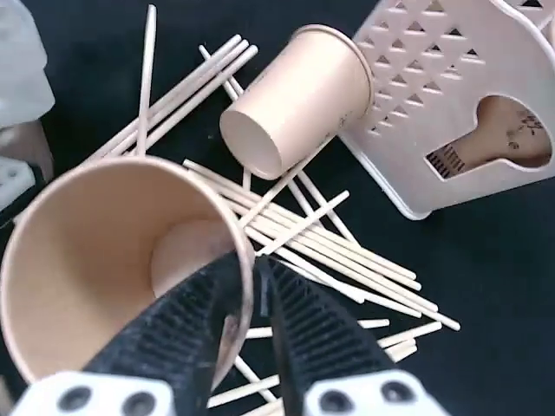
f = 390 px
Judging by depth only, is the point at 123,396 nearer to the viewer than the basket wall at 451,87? Yes
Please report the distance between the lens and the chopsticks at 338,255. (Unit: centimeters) Approximately 28.3 centimeters
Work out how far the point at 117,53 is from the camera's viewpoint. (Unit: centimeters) Approximately 26.9 centimeters
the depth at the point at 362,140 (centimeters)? Approximately 30.2 centimeters
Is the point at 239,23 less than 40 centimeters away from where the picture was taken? Yes
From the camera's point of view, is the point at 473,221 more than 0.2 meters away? Yes
